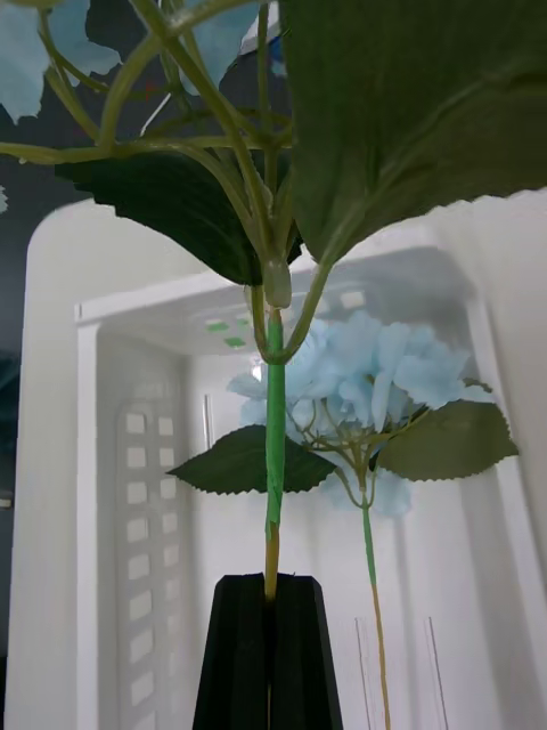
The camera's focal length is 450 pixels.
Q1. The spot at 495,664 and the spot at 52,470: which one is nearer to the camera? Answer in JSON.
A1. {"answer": "spot at 495,664"}

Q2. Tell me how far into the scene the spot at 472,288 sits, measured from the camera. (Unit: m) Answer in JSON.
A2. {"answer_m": 0.31}

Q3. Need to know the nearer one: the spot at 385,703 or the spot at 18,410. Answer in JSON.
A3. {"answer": "spot at 385,703"}

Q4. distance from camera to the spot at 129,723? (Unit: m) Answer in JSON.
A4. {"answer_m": 0.28}

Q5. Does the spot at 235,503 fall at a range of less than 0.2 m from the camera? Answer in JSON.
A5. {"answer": false}

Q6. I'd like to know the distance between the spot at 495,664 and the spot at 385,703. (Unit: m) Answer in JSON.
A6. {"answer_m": 0.08}

